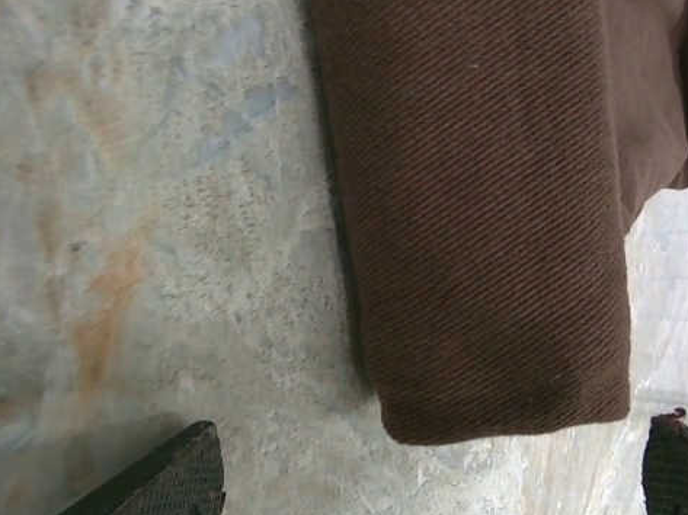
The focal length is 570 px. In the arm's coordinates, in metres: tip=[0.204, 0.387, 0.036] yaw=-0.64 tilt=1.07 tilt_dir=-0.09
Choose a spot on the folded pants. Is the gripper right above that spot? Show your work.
Folded pants: pixel (489, 182)
Spot straight below the gripper: (282, 418)
Gap right in the image ≈ 0.025 m
Gap up in the image ≈ 0.047 m
Image right, in the arm's axes = (cos(yaw), sin(yaw)) = (cos(-0.64), sin(-0.64)) = (0.802, -0.597)
Image up, in the arm's axes = (-sin(yaw), cos(yaw)) = (0.597, 0.802)
Move = gap right × image right + gap up × image up = 0.025 × (0.802, -0.597) + 0.047 × (0.597, 0.802) = (0.048, 0.023) m
Target = tip + move = (0.204, 0.387) + (0.048, 0.023) = (0.252, 0.410) m
Distance to move = √(0.048² + 0.023²) = 0.053 m
Lined up (within 0.02 m)? 0.053 ≥ 0.02, so no
